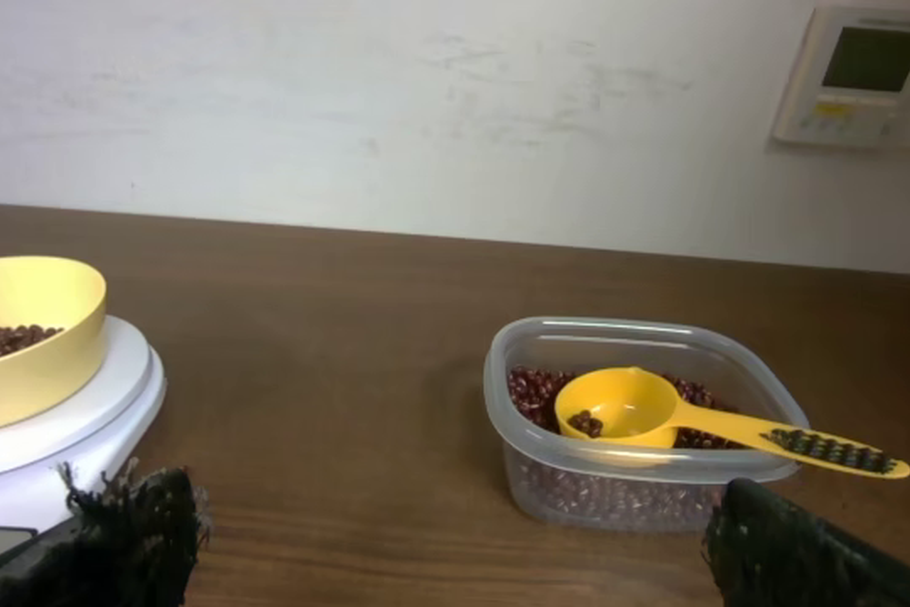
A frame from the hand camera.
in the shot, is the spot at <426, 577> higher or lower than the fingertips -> lower
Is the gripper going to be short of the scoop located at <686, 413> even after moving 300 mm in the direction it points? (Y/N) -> N
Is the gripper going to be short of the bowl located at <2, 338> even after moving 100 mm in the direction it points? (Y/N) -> Y
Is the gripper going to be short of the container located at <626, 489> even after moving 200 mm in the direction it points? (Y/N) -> N
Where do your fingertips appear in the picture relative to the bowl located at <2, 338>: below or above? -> below
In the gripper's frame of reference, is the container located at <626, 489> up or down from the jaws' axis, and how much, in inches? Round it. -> down 5 in
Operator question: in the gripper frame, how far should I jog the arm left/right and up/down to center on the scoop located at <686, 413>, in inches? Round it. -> right 4 in; down 4 in
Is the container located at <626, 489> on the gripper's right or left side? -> right
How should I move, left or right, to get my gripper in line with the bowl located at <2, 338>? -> left
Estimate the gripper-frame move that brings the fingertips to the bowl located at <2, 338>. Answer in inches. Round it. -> left 11 in; down 3 in; forward 8 in
